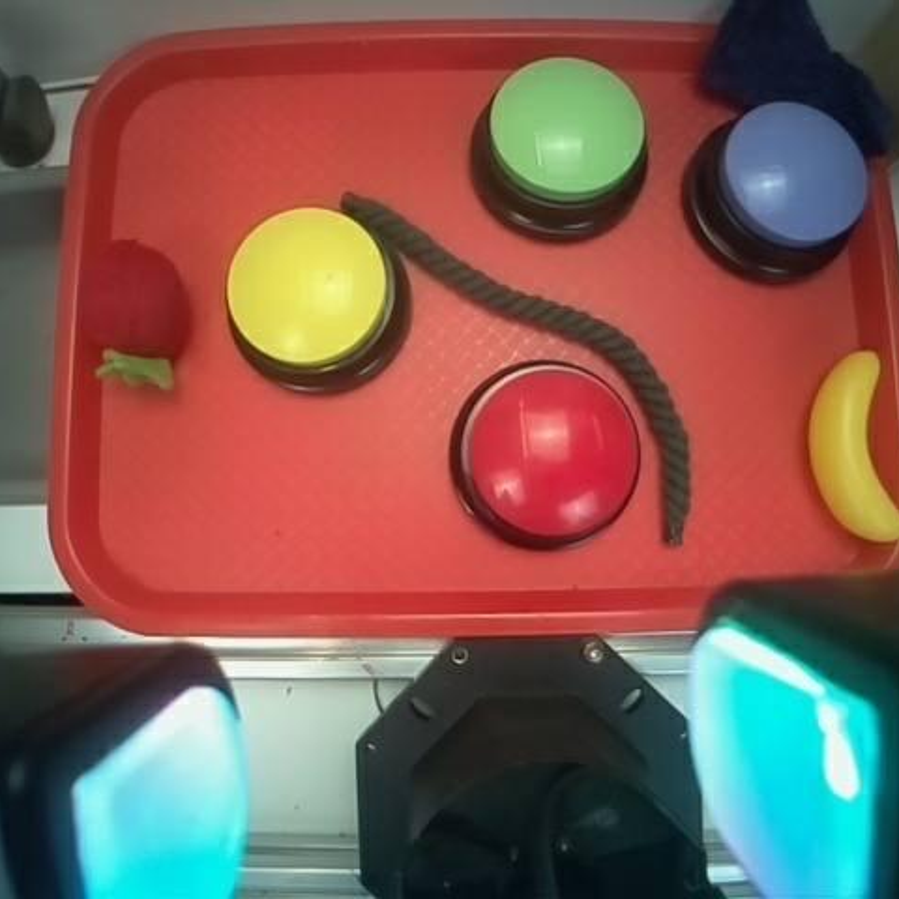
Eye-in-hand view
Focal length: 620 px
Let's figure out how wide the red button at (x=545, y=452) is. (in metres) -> About 0.079 metres.
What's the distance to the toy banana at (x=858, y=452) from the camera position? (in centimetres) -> About 26.3 centimetres.
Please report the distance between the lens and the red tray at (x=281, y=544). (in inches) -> About 11.0 inches.
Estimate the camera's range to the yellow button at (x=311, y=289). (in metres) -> About 0.255 metres.
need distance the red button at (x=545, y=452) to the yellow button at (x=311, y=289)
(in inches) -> About 4.6 inches.
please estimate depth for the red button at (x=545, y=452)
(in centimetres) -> About 25.0 centimetres.
